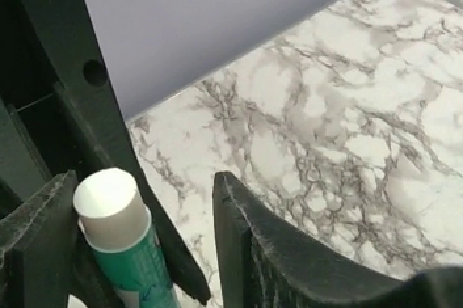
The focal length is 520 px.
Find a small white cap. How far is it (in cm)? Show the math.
Location: (110, 209)
Edge pixels: (97, 172), (125, 248)
Size in the image = sqrt((125 - 97)^2 + (248 - 172)^2) = 81 px
Physical size: about 2.2 cm
Distance from the camera = focal length * physical size / size in the image = 520 * 2.2 / 81 = 14.1 cm
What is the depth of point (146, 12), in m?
0.773
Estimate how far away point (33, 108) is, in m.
0.168
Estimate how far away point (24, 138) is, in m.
0.159
